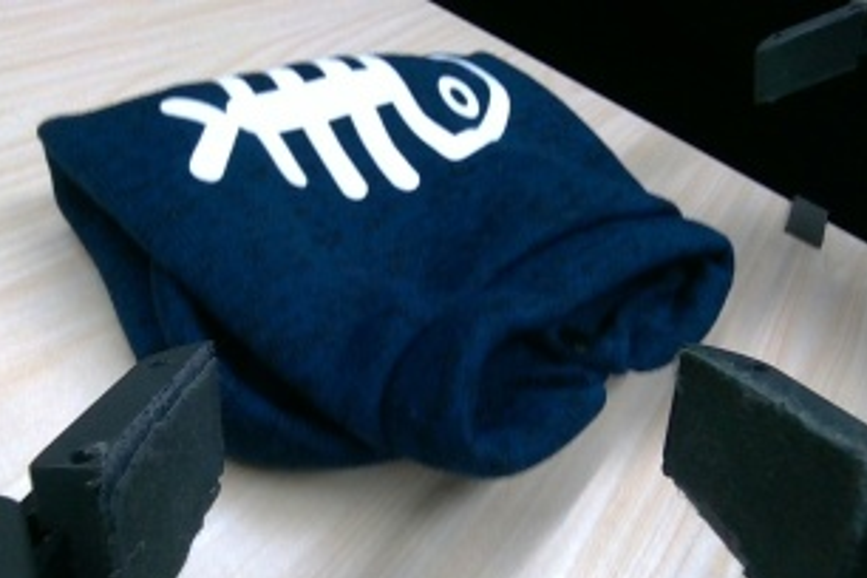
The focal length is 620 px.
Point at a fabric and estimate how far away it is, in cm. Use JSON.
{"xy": [364, 216], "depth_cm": 20.0}
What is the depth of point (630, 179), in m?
0.251
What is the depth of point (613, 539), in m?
0.184
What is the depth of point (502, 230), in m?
0.200
